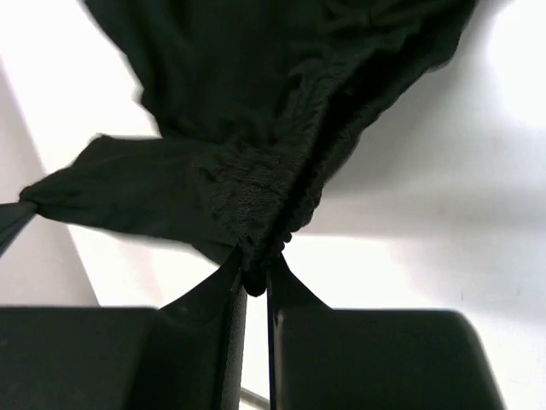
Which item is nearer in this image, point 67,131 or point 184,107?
point 184,107

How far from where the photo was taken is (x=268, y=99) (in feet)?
0.848

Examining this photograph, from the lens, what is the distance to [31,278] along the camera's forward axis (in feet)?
2.268

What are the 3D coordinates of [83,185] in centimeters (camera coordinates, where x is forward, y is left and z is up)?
(36.9, 21.2, 2.7)

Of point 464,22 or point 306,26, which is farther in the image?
point 306,26

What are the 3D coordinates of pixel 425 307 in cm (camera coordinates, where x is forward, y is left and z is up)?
(28.2, -12.9, -8.2)

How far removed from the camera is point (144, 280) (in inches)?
22.40

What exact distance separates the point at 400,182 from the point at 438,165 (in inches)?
1.17

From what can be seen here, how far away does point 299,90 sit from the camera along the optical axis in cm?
24.4

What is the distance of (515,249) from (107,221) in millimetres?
380

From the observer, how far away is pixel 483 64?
20.2 centimetres

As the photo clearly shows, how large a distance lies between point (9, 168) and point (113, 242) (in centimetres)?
27.2

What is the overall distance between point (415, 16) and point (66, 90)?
0.495 metres

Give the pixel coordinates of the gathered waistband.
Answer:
[265, 214]

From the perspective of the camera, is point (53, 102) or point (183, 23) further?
point (53, 102)

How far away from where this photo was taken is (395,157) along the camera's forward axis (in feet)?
0.824

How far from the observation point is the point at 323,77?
231 millimetres

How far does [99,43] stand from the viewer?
0.408 metres
